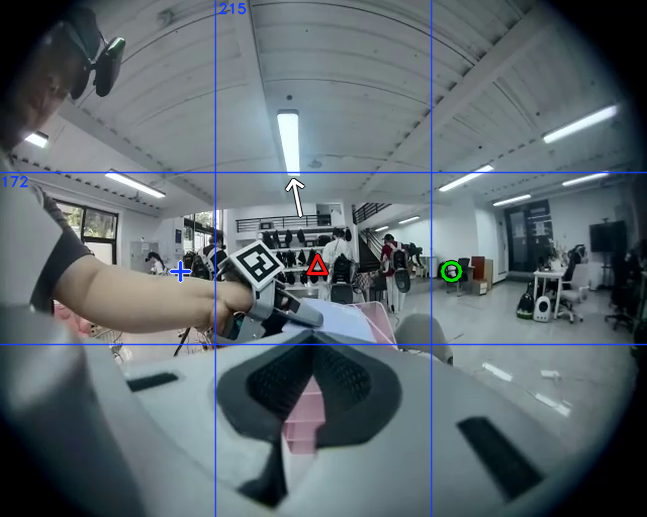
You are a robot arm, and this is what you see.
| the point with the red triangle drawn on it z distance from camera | 3.1 metres |
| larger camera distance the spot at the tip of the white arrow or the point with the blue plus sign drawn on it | the point with the blue plus sign drawn on it |
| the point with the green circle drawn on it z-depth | 3.6 metres |
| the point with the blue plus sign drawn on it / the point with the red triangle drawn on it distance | 4.7 metres |
